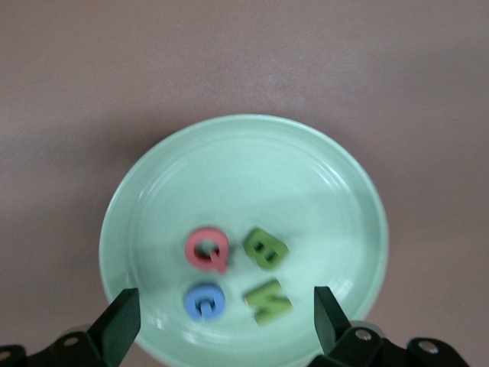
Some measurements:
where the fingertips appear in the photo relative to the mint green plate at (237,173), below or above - below
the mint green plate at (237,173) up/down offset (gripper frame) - up 6.1 centimetres
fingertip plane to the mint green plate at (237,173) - 5.6 centimetres
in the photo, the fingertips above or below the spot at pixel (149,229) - below
